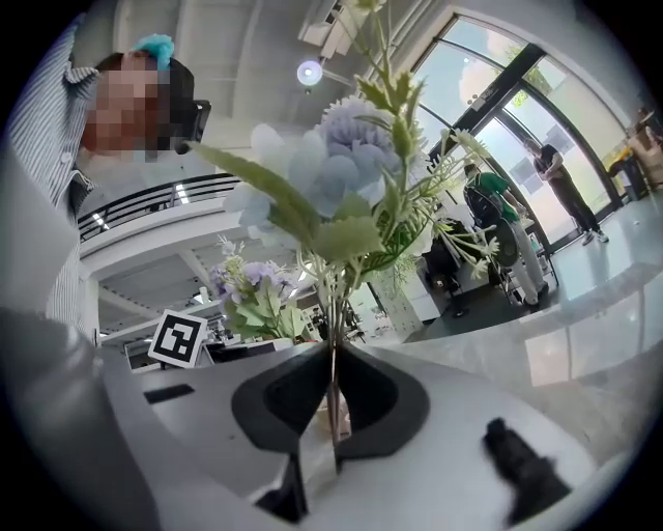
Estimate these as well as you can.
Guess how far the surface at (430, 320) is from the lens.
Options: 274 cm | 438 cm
274 cm
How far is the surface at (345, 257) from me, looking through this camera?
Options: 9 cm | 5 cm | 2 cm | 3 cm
9 cm
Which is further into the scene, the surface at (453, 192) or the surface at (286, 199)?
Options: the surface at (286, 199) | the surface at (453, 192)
the surface at (453, 192)
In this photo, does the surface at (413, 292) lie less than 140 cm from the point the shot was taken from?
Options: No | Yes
No
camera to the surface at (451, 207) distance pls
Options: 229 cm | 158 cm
229 cm
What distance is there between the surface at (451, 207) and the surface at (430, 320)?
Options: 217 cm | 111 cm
217 cm
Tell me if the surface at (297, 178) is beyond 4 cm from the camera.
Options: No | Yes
Yes
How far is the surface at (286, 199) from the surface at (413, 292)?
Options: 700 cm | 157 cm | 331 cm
331 cm
